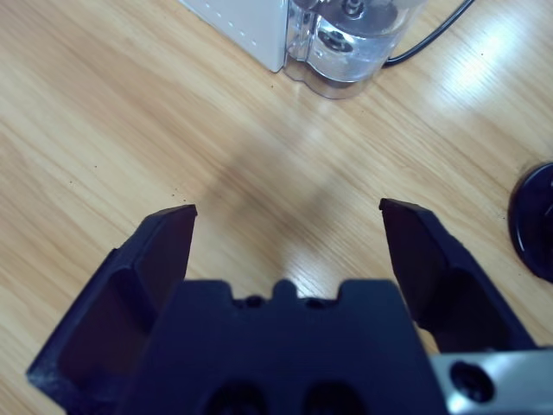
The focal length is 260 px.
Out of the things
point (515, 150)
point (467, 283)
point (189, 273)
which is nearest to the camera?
point (467, 283)

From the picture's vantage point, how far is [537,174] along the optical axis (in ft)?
0.726

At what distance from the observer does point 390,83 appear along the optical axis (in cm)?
22.7

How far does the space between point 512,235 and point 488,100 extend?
0.407 feet

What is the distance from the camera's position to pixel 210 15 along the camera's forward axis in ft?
0.677

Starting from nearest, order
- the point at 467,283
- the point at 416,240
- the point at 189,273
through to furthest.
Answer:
the point at 467,283 < the point at 416,240 < the point at 189,273

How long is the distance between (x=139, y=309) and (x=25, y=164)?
222 mm

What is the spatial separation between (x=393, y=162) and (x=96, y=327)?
0.741ft

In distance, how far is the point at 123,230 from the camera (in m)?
0.204

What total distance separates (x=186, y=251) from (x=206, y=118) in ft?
0.484

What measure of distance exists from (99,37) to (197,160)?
0.453 feet

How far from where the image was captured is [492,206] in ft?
0.736

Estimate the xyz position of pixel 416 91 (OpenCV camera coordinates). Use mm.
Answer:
(118, -115, 228)

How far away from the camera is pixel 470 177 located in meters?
0.225

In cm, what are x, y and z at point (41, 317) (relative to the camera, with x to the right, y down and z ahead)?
(-19.0, 7.7, 19.6)

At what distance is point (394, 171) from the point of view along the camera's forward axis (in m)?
0.221

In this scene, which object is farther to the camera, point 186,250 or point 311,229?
point 311,229

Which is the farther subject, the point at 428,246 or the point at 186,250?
the point at 186,250

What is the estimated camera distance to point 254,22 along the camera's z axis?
177mm

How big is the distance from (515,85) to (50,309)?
448mm

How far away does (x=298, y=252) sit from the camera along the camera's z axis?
0.694 feet

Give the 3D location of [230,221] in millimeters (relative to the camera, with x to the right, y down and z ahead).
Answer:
(-44, 2, 210)
